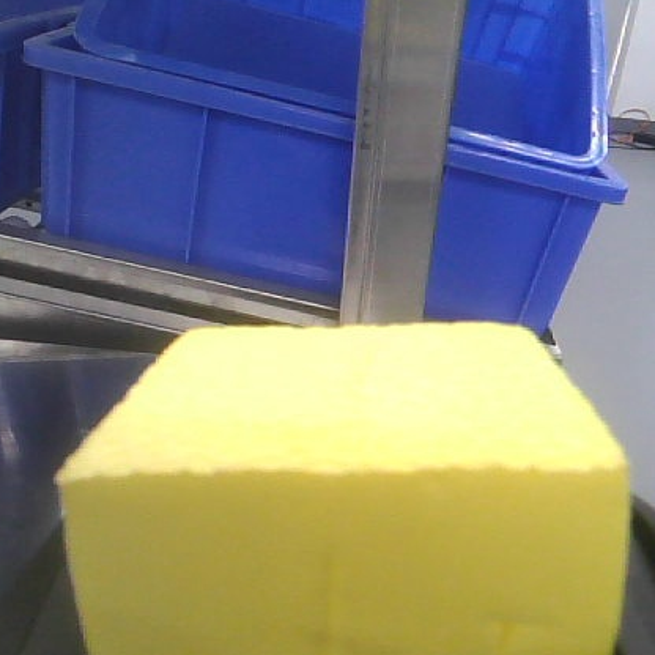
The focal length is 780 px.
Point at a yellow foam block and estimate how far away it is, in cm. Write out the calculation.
Pixel: (345, 521)
Endpoints: (65, 532), (629, 532)
Span in pixels = 629 − 65 = 564 px
Actual span ≈ 5.4 cm
Distance = focal length × actual span / span in pixels = 780 × 5.4 / 564 = 7.5 cm
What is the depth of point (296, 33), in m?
0.872
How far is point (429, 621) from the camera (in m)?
0.078
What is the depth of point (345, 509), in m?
0.072
